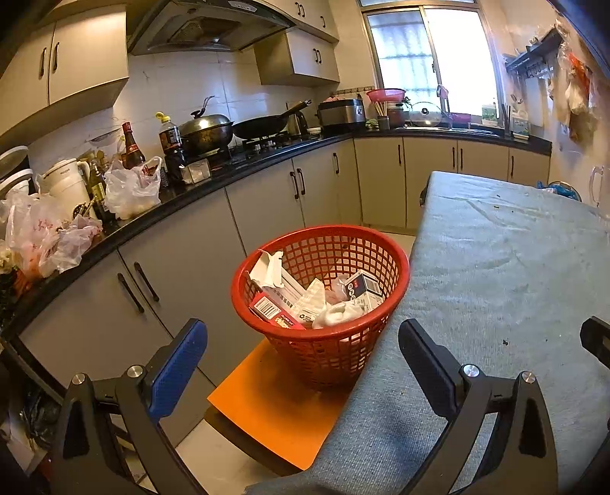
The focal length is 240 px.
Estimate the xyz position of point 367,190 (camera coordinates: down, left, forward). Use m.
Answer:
(-0.463, -0.474, 1.644)

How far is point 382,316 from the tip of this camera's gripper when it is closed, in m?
0.094

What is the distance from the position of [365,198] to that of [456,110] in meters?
1.170

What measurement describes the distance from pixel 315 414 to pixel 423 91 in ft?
7.499

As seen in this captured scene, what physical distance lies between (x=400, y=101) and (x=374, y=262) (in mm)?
1785

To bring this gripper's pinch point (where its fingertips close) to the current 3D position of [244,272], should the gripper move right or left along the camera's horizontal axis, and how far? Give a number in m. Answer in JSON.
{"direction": "left", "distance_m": 0.075}

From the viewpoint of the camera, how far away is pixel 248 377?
0.339 meters

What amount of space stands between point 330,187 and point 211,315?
3.078 ft

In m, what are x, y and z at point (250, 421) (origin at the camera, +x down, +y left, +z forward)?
(0.246, 0.077, 0.272)

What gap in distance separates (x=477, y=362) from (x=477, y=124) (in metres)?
2.036

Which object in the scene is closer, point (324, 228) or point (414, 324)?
point (414, 324)

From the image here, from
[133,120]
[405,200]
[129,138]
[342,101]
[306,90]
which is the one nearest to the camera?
[129,138]

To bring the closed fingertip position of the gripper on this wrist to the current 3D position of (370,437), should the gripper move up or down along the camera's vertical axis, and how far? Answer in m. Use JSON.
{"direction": "down", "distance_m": 0.078}

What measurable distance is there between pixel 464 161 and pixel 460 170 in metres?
0.070

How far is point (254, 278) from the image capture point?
29.3cm

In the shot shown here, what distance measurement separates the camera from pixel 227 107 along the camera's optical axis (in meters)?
1.191

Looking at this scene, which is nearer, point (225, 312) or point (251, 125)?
point (225, 312)

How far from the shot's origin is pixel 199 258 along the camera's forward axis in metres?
0.669

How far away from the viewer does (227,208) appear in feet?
2.403

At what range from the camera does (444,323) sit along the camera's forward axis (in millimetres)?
167

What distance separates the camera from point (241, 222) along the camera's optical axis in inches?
31.34

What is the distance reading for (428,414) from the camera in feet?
0.358

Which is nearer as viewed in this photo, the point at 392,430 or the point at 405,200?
the point at 392,430

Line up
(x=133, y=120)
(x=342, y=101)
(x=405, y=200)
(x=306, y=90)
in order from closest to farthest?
(x=133, y=120) → (x=342, y=101) → (x=405, y=200) → (x=306, y=90)

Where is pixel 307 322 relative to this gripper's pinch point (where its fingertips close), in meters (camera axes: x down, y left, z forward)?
(0.047, -0.005, 0.139)

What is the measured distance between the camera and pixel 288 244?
0.351m

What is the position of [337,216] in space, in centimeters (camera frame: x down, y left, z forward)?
(-22.8, -20.9, 143.3)
